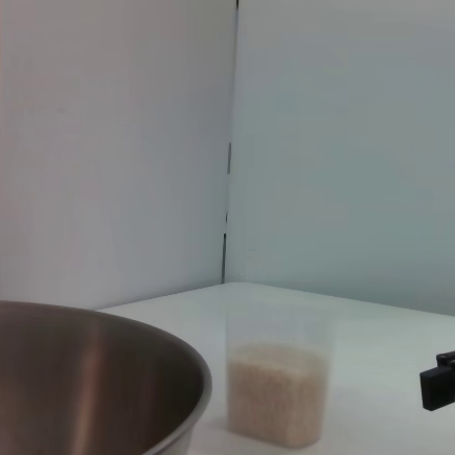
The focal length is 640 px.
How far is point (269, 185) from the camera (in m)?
0.910
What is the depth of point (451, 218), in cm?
83.5
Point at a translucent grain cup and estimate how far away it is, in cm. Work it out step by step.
Position in the image: (279, 342)
Endpoints: (228, 371), (329, 374)
Size in the image = √((329 - 228)² + (374 - 371)²) = 101 px
Real size ≈ 6.0 cm
Depth = focal length · real size / size in the image = 640 · 6.0 / 101 = 38.0 cm
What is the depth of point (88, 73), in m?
0.655
